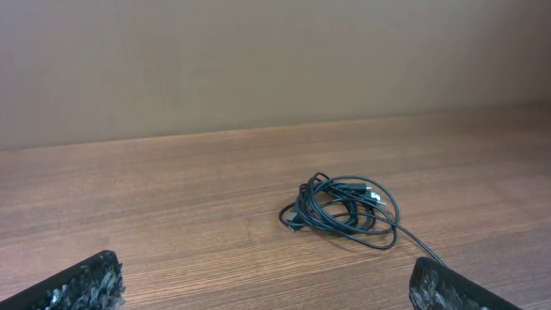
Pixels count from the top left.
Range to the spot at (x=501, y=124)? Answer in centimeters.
Approximately 68.7 cm.
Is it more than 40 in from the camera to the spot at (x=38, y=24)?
No.
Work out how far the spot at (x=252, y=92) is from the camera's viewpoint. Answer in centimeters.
Approximately 61.2 cm.
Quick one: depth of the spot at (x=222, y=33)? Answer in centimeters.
Approximately 54.7 cm.
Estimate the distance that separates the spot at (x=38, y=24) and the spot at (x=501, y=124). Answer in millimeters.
Approximately 914 mm.
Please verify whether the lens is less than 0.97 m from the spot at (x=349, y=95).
Yes.
